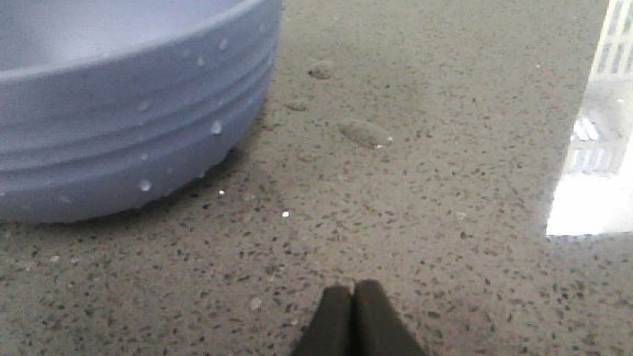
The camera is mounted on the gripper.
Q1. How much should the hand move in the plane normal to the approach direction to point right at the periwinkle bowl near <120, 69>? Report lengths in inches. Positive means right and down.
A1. (-2.1, -2.0)

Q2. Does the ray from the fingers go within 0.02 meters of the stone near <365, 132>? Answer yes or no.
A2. yes

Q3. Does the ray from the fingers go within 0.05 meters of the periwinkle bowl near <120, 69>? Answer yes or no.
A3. no

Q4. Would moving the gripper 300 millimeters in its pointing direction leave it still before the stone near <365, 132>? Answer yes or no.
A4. no

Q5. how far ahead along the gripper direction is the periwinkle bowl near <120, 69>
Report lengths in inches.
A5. 1.1

